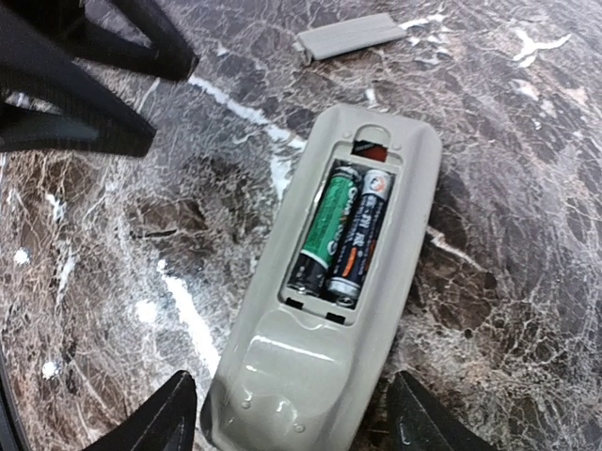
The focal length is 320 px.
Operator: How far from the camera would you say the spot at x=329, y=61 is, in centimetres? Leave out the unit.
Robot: 14.8
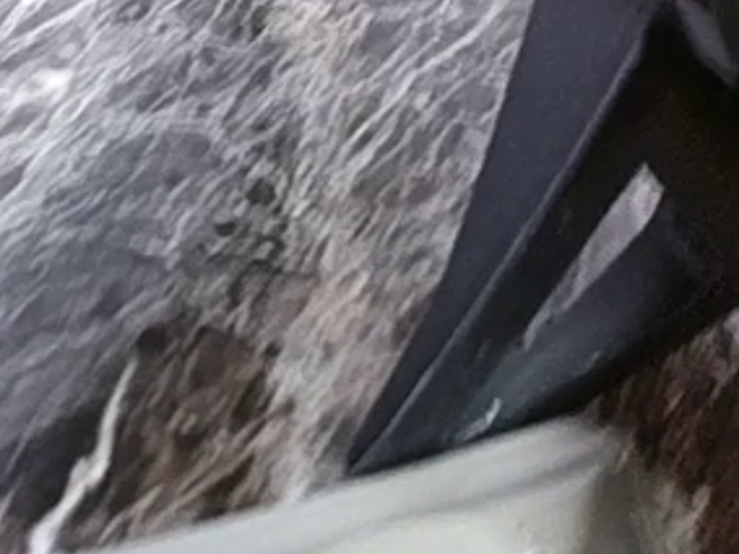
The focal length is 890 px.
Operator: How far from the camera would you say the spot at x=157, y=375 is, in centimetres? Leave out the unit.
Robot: 14.5
